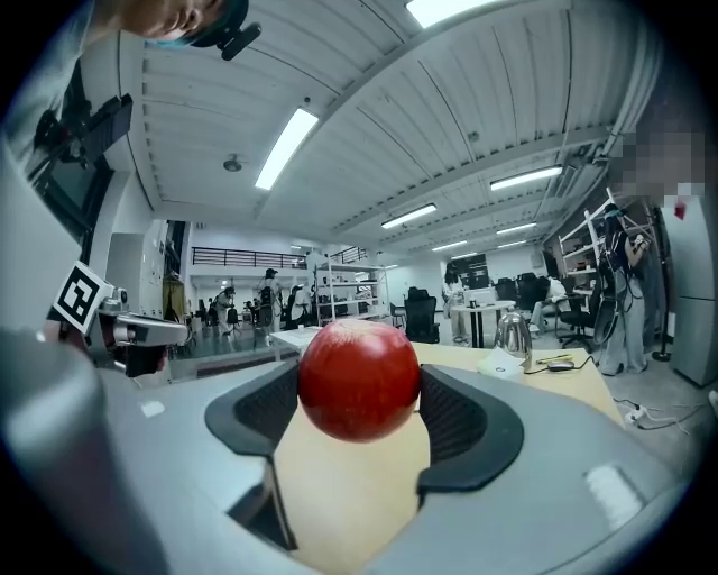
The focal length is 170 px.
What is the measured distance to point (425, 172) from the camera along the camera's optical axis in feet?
7.428

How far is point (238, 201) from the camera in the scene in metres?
2.394

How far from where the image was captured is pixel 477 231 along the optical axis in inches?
176.94

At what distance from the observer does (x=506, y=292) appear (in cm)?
384.2

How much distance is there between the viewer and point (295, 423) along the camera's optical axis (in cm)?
39.7

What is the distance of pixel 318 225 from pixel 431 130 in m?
3.001

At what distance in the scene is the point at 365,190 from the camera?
2701mm

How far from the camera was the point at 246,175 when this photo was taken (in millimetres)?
1875

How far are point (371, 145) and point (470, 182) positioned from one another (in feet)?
6.519

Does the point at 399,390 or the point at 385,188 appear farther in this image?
the point at 385,188

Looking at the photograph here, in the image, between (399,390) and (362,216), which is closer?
(399,390)

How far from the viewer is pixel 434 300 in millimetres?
2376

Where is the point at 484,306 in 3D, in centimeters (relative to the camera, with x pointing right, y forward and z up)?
(178.1, 210.8, -33.7)

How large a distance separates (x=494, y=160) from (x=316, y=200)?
2916 millimetres

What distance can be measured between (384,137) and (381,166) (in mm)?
518

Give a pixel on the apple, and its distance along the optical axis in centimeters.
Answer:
(360, 380), 6.9 centimeters

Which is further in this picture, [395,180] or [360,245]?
[360,245]

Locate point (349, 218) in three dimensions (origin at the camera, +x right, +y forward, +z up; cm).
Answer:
(-23.6, 369.5, 145.1)
